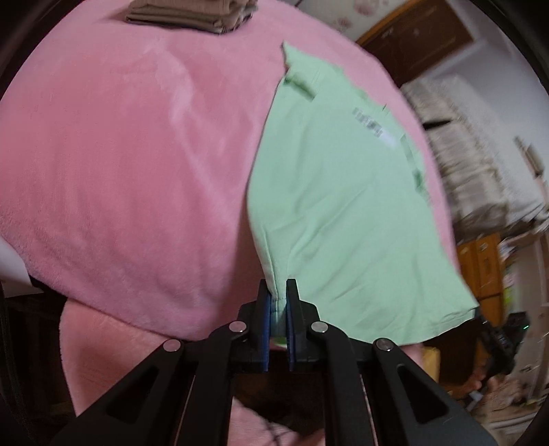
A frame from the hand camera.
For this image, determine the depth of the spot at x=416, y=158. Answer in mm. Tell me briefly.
The spot at x=416, y=158 is at a depth of 475mm.

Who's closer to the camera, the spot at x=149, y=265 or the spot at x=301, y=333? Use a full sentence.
Between the spot at x=149, y=265 and the spot at x=301, y=333, the one closer to the camera is the spot at x=301, y=333.

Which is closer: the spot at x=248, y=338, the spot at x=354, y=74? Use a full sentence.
Of the two, the spot at x=248, y=338 and the spot at x=354, y=74, the one nearest the camera is the spot at x=248, y=338.

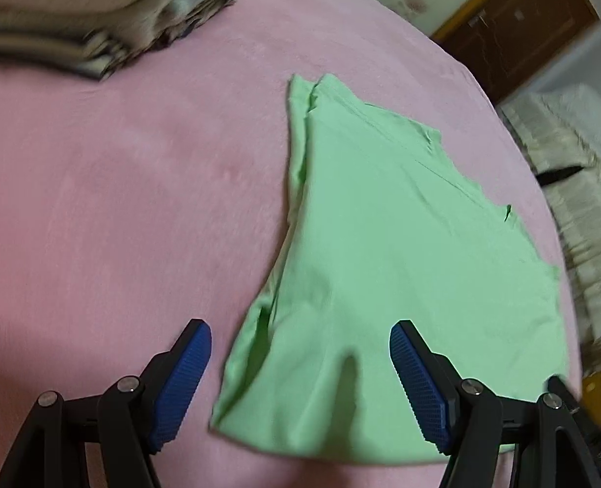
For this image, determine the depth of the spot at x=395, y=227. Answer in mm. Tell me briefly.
The spot at x=395, y=227 is at a depth of 208mm.

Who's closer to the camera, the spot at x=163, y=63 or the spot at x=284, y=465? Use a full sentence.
Between the spot at x=163, y=63 and the spot at x=284, y=465, the one closer to the camera is the spot at x=284, y=465.

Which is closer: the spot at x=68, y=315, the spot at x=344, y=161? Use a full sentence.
Of the two, the spot at x=68, y=315 and the spot at x=344, y=161, the one nearest the camera is the spot at x=68, y=315.

